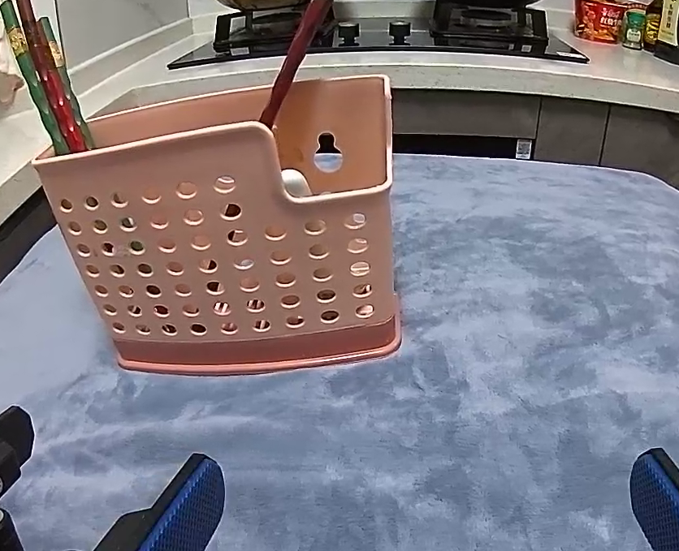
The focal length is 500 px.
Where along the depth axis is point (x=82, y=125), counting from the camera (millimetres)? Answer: about 261 mm
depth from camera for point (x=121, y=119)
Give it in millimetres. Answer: about 266 mm
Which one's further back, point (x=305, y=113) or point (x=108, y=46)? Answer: point (x=108, y=46)
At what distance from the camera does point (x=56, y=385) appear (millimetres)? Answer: about 292 mm
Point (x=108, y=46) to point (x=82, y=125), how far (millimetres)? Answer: about 808 mm
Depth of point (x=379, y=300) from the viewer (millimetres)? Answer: about 268 mm
